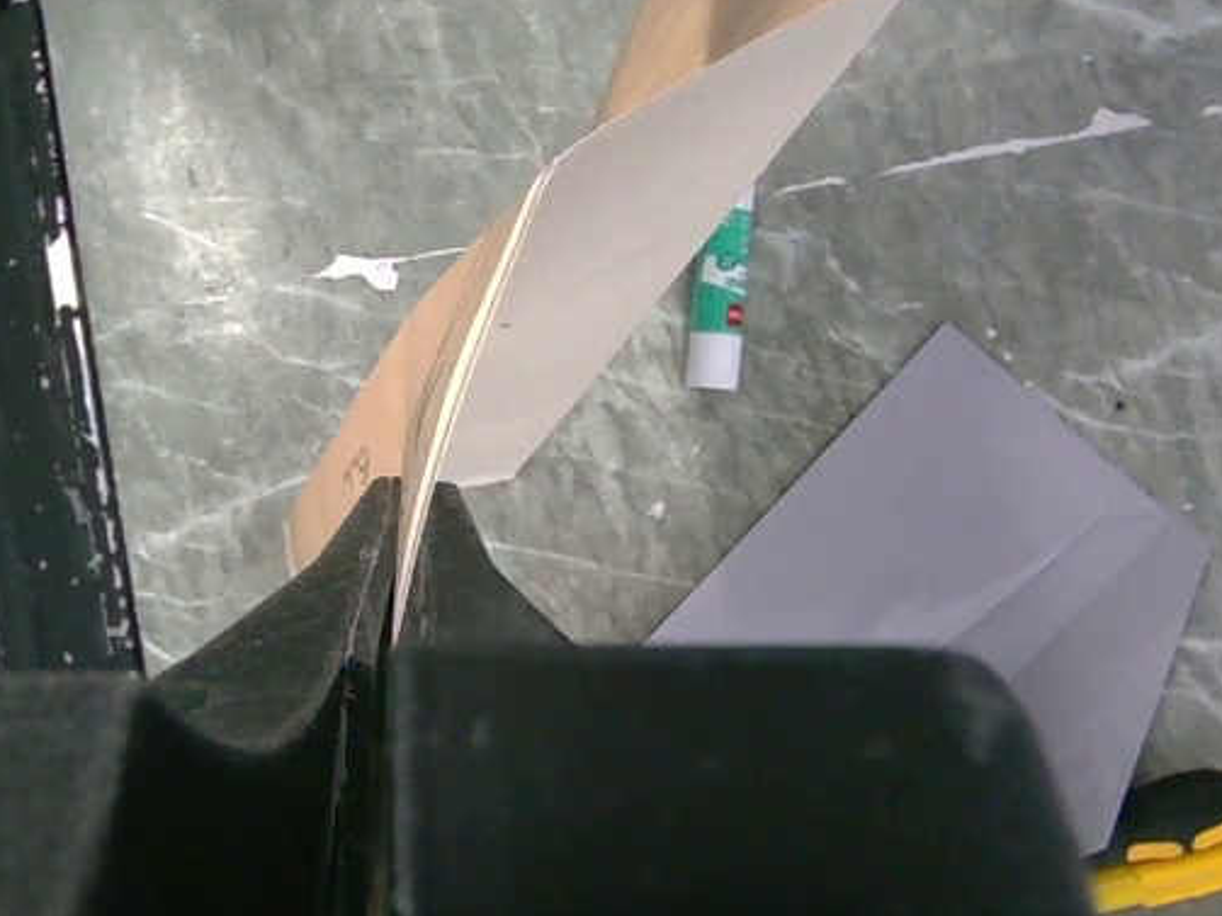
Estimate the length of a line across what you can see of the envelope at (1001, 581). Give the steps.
True span ≈ 15.2 cm
Opposite edges: (798, 483), (1170, 663)
Span in pixels = sqrt((1170 - 798)^2 + (663 - 483)^2) = 413 px
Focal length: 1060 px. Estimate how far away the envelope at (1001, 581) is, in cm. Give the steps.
Depth = focal length * true span / span in pixels = 1060 * 15.2 / 413 = 39.0 cm
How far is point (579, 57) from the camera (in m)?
0.427
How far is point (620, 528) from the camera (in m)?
0.424
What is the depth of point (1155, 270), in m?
0.400
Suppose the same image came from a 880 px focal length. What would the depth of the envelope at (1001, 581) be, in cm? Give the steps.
Depth = focal length * true span / span in pixels = 880 * 15.2 / 413 = 32.4 cm
